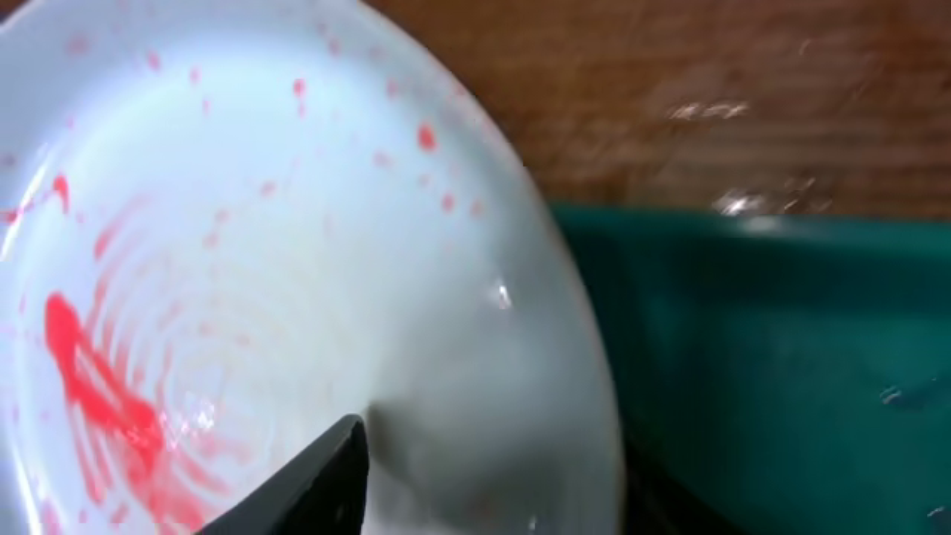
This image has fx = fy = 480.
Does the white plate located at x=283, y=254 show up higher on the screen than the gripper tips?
Yes.

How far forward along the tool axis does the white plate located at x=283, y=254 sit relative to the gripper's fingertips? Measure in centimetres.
2.7 cm along the approach axis.

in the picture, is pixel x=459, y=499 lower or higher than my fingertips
In the picture, pixel x=459, y=499 appears lower than the fingertips.

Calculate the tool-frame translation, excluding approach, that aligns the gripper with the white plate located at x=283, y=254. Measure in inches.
It's 1.7 in left and 1.1 in up.

